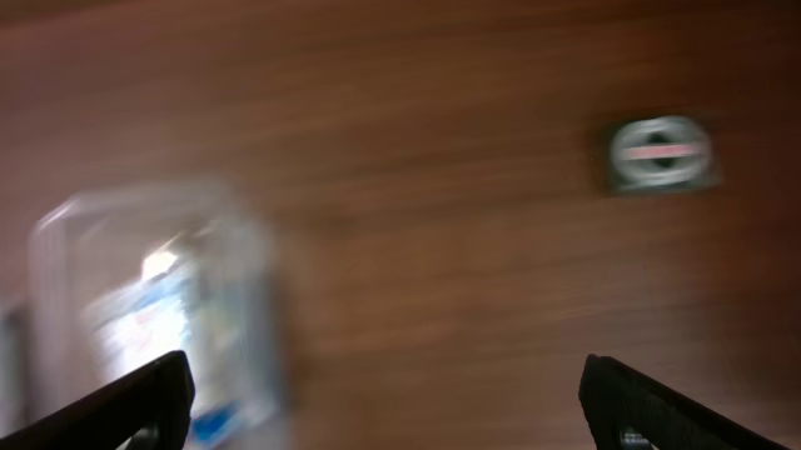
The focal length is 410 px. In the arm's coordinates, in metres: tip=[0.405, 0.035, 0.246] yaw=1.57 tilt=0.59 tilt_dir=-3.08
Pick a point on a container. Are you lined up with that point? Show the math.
Container: pixel (152, 251)
Spot straight below the gripper: (412, 312)
Offset right in the image ≈ -0.241 m
Offset up in the image ≈ 0.052 m
Image right, in the arm's axes = (cos(yaw), sin(yaw)) = (cos(1.57), sin(1.57)) = (0.001, 1.000)
Image up, in the arm's axes = (-sin(yaw), cos(yaw)) = (-1.000, 0.001)
Move = offset right × image right + offset up × image up = -0.241 × (0.001, 1.000) + 0.052 × (-1.000, 0.001) = (-0.052, -0.241) m
Target = tip + move = (0.405, 0.035) + (-0.052, -0.241) = (0.353, -0.206) m
Distance to move = √((-0.052)² + (-0.241)²) = 0.247 m
Lined up (within 0.02 m)? 0.247 ≥ 0.02, so no
